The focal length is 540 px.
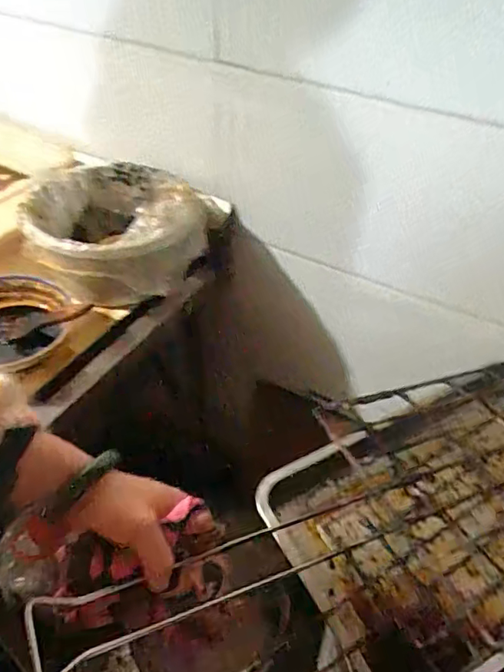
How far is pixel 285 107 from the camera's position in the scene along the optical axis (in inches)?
44.24

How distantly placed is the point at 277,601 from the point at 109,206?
78.0 centimetres

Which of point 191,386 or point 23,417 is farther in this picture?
point 191,386

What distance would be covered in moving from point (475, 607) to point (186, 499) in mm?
435

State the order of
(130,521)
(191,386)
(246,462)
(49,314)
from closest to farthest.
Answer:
(130,521), (49,314), (191,386), (246,462)

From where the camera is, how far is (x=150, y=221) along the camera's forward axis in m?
0.85

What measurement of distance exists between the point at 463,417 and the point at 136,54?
0.90 m

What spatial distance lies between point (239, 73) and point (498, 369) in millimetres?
711

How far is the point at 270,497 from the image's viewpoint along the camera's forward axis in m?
0.69

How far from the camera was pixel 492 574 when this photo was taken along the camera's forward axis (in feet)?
2.15

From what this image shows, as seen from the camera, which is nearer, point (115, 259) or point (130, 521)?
point (130, 521)

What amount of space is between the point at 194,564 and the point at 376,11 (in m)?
0.96

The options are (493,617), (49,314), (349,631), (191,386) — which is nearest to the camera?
(349,631)

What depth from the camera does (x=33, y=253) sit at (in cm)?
93.5

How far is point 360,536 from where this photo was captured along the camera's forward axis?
0.68 metres

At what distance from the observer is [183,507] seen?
0.44m

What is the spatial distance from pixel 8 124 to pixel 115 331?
0.51 m

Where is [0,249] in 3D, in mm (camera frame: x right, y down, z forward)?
(-448, -154, 959)

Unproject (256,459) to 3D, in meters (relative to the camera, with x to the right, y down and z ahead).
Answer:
(0.009, 0.250, 1.085)

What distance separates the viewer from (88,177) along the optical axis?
1.02 m

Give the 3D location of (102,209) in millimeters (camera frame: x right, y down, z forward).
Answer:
(-296, -251, 1067)

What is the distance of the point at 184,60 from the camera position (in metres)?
1.01

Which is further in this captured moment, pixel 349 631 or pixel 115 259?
pixel 115 259
